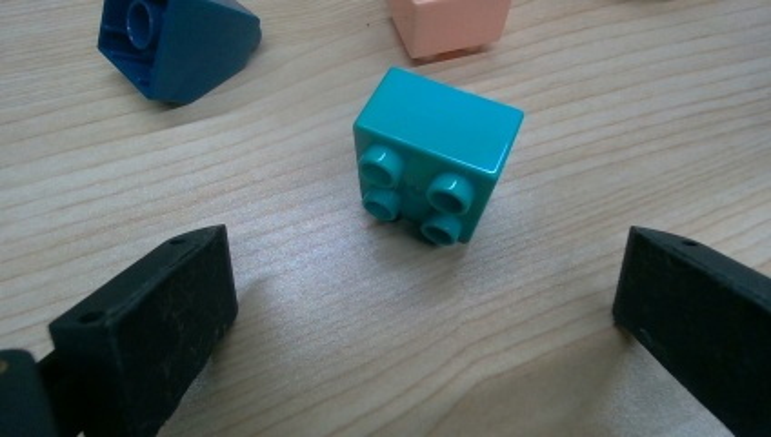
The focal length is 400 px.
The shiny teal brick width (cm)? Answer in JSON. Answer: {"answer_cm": 3.1}
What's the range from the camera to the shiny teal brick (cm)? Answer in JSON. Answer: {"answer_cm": 8.2}
